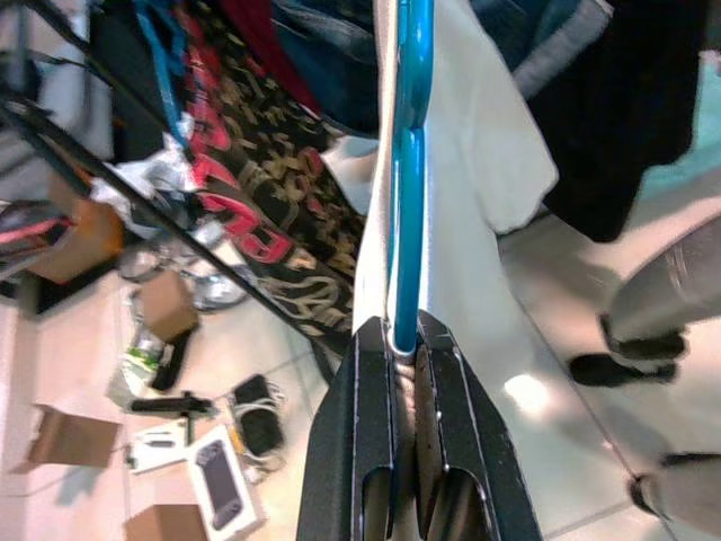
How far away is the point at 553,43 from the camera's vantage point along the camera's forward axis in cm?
43.8

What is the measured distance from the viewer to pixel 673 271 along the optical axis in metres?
0.475

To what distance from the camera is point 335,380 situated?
0.081 metres

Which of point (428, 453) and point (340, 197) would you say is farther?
point (340, 197)

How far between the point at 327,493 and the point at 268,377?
3.629ft

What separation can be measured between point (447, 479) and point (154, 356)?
129.0 cm

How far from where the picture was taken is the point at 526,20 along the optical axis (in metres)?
0.433

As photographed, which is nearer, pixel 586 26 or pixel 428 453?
pixel 428 453

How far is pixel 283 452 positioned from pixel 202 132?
0.809m

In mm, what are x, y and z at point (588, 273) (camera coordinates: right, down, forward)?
(473, 10, 961)

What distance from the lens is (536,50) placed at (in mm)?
449

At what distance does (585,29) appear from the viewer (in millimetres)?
425

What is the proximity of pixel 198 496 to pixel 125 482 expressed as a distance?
10.82 inches

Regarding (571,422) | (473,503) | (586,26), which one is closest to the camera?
(473,503)

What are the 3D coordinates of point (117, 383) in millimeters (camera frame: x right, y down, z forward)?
(-653, 307, 1214)

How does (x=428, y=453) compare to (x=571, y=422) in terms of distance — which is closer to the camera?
(x=428, y=453)

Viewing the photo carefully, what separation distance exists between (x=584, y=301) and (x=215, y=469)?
874 millimetres

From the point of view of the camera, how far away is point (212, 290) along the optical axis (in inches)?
50.28

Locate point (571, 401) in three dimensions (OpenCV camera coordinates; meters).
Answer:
(0.401, 0.257, 0.879)

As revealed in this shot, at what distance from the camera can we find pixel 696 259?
0.442 m

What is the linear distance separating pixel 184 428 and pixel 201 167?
2.935 ft

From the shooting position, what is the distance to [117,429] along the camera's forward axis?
1220 millimetres

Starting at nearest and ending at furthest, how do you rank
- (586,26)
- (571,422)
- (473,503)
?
(473,503), (586,26), (571,422)
